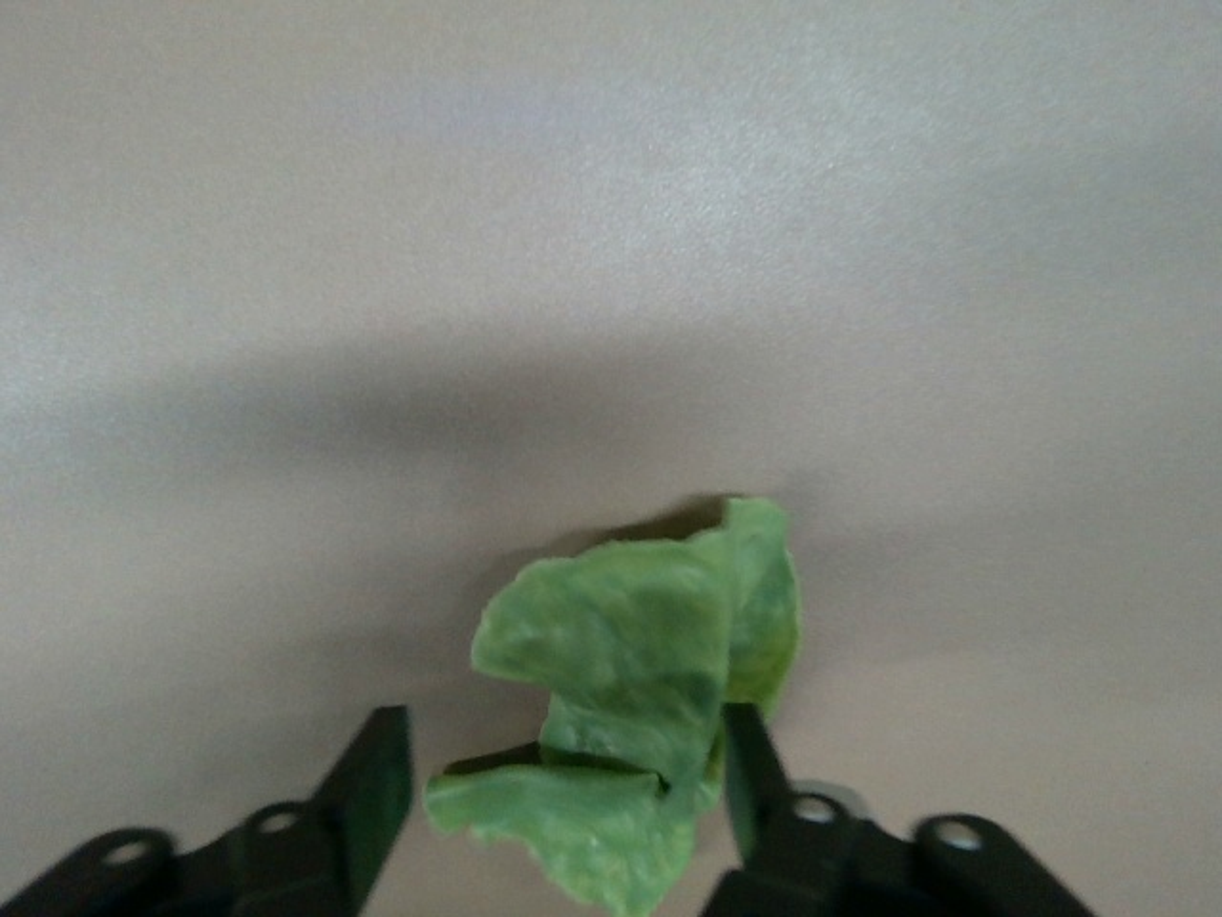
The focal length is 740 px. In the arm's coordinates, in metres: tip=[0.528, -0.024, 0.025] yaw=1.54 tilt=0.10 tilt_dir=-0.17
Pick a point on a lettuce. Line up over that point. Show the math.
Lettuce: at (640, 688)
Spot straight below the gripper: (568, 718)
Offset right in the image ≈ 0.017 m
Offset up in the image ≈ 0.011 m
Image right, in the arm's axes = (cos(yaw), sin(yaw)) = (cos(1.54), sin(1.54)) = (0.031, 1.000)
Image up, in the arm's axes = (-sin(yaw), cos(yaw)) = (-1.000, 0.031)
Move = offset right × image right + offset up × image up = 0.017 × (0.031, 1.000) + 0.011 × (-1.000, 0.031) = (-0.010, 0.017) m
New position = tip + move = (0.528, -0.024) + (-0.010, 0.017) = (0.518, -0.007) m
Distance to move = √((-0.010)² + 0.017²) = 0.01972 m
Lined up before the move (within 0.02 m)? 0.01972 < 0.02, so yes
